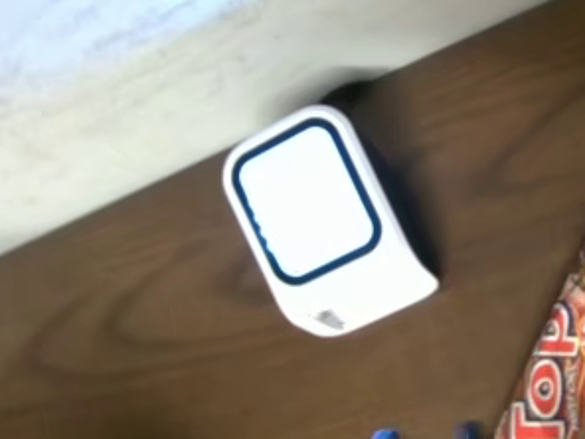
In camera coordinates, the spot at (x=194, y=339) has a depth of 49.2 cm.
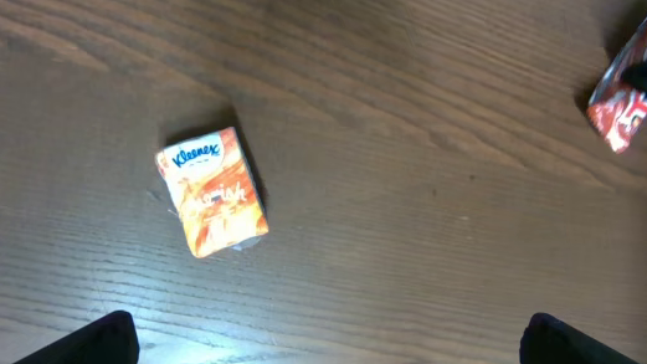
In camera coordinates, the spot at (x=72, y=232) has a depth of 26.9 cm.
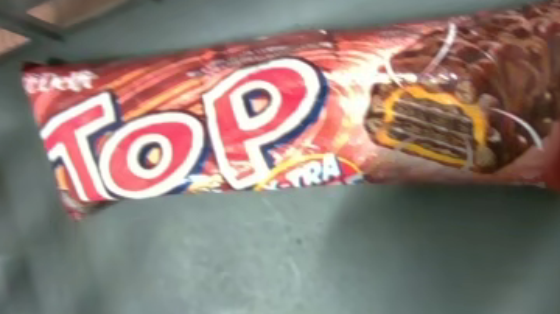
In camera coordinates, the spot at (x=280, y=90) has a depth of 13.2 cm.
